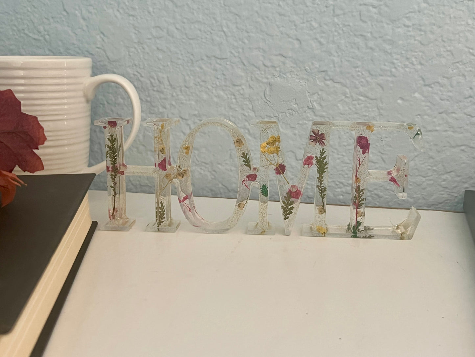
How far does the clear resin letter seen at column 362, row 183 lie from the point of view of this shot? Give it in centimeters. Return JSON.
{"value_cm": 46.0}
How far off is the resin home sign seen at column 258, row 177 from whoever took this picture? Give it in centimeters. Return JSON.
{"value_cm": 46.2}
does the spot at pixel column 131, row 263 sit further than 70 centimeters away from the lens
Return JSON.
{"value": false}
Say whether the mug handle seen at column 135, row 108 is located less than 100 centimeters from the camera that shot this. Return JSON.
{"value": true}
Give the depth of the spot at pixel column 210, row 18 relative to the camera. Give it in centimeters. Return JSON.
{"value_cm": 51.2}
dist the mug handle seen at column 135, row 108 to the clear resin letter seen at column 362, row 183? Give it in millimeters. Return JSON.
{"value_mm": 165}
